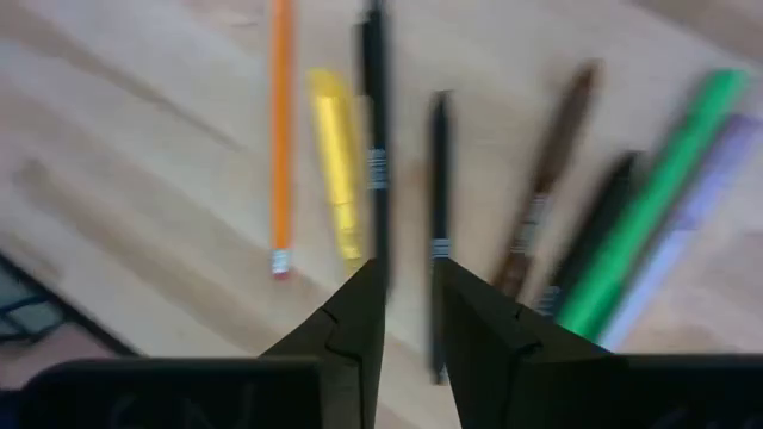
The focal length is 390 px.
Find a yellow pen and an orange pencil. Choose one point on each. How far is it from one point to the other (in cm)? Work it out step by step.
Yellow pen: at (336, 155), depth ≈ 18.0 cm
Orange pencil: at (280, 131), depth ≈ 19.1 cm
Gap across the image ≈ 3.2 cm
Depth gap = 19.1 - 18.0 = 1.1 cm
Distance = √(gap across the image² + depth gap²) = √(3.2² + 1.1²) = 3.4 cm
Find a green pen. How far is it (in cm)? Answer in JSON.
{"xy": [656, 204], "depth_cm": 14.6}
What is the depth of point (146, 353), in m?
0.280
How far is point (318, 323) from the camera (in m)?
0.068
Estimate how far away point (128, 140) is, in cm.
22.7
